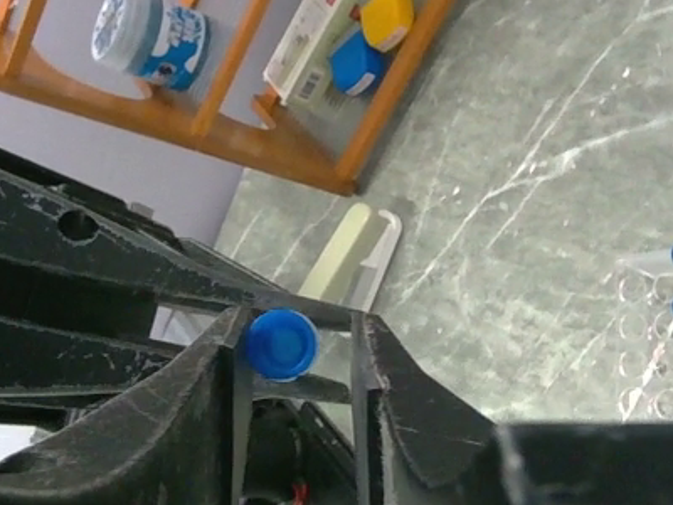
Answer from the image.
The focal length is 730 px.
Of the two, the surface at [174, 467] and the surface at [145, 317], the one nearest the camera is the surface at [174, 467].
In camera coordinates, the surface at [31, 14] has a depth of 434 mm.
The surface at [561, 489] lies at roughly 33 mm from the camera.
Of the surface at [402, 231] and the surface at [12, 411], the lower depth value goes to the surface at [12, 411].
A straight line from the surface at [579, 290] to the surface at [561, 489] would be 427 mm long.
